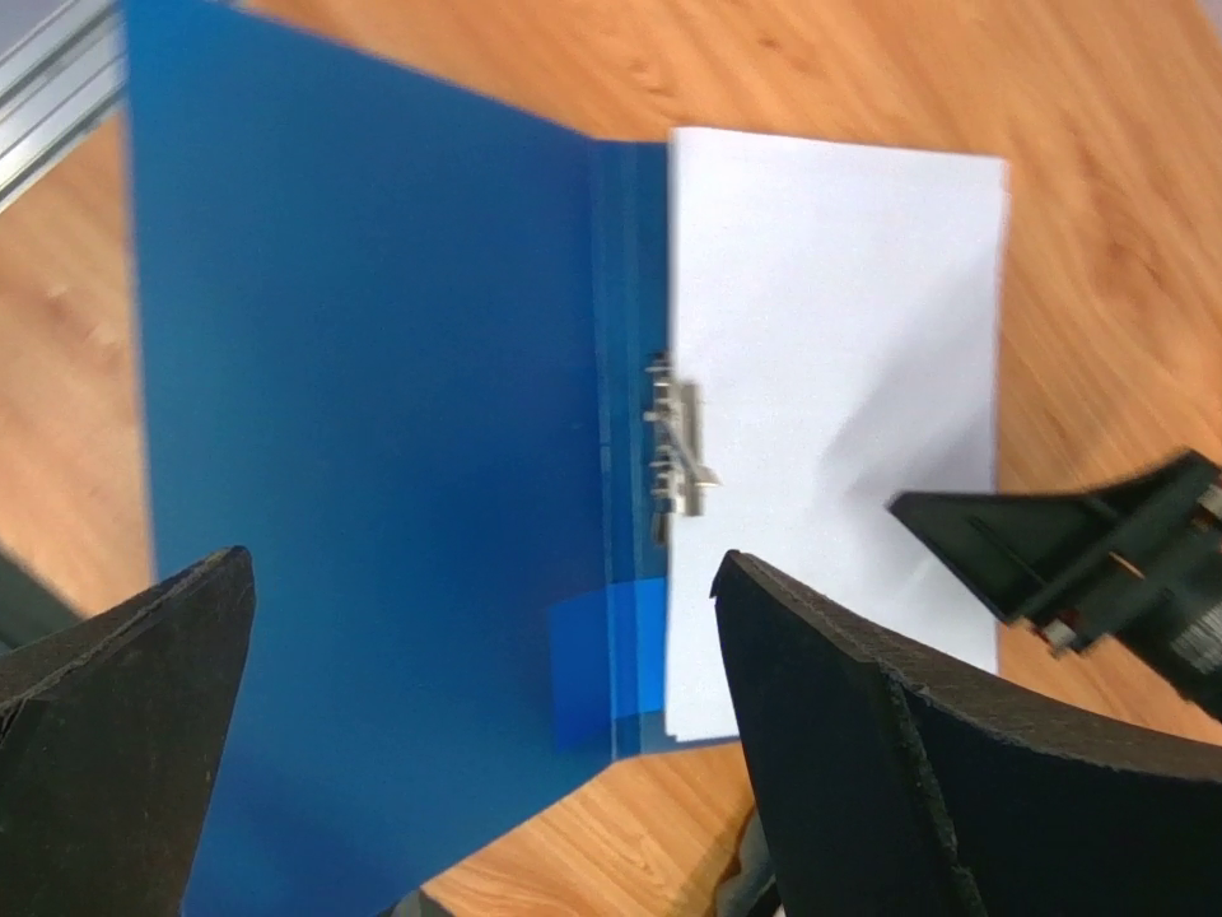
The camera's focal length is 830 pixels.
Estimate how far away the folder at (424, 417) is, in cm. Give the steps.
Real size ≈ 37.9 cm
Edge pixels: (394, 65), (462, 858)
Size in pixels = √((462 − 394)² + (858 − 65)²) = 796 px
Depth = focal length × real size ÷ size in pixels = 830 × 37.9 ÷ 796 = 39.5 cm
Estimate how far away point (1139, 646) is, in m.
0.350
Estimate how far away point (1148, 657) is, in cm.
35.0
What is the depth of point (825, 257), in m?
0.446
